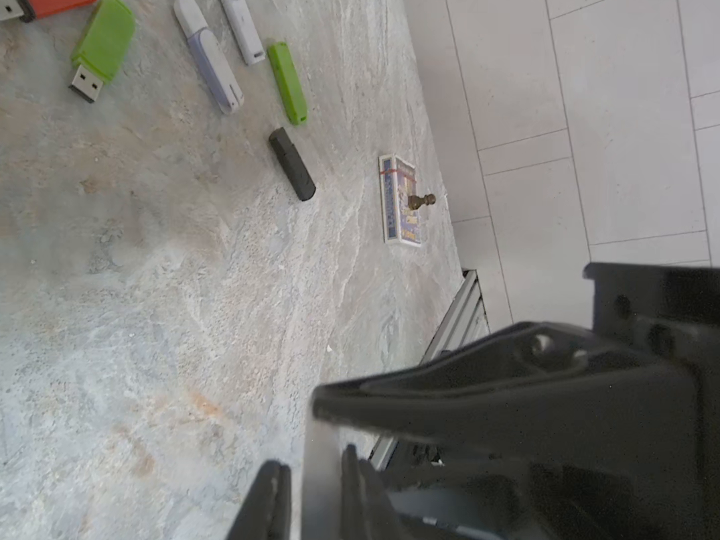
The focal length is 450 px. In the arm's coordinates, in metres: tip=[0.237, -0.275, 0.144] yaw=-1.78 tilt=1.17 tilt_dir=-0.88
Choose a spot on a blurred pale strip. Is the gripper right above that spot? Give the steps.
Blurred pale strip: at (319, 500)
Where the gripper would land: (28, 439)
Gap right in the image ≈ -0.012 m (measured parallel to the ground, though from here the point appears right of the landing spot)
Gap up in the image ≈ -0.002 m
Image right, in the arm's axes = (cos(yaw), sin(yaw)) = (cos(-1.78), sin(-1.78)) = (-0.208, -0.978)
Image up, in the arm's axes = (-sin(yaw), cos(yaw)) = (0.978, -0.208)
Move = gap right · image right + gap up · image up = -0.012 · (-0.208, -0.978) + (-0.002) · (0.978, -0.208) = (0.001, 0.012) m
New position = tip + move = (0.237, -0.275) + (0.001, 0.012) = (0.238, -0.263) m
Distance to move = √(0.001² + 0.012²) = 0.012 m
Lined up (within 0.02 m)? 0.012 < 0.02, so yes
